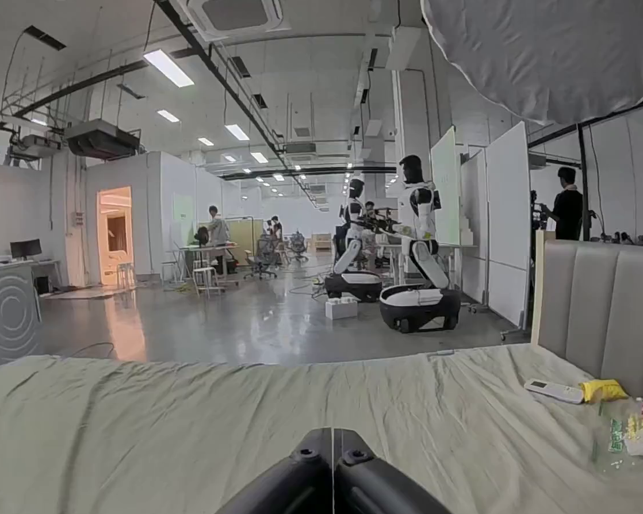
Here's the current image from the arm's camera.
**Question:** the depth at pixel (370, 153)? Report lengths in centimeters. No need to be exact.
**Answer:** Approximately 745 cm.

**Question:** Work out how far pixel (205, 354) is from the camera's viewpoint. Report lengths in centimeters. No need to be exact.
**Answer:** Close to 254 cm.

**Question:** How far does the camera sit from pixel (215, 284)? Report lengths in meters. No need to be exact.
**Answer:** It's about 5.37 m away.

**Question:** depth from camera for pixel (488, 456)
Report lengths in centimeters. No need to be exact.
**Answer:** I'd estimate 44 cm.

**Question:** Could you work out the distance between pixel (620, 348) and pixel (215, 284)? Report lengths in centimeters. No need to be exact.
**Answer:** The distance is about 546 cm.

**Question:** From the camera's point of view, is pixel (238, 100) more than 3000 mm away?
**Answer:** yes

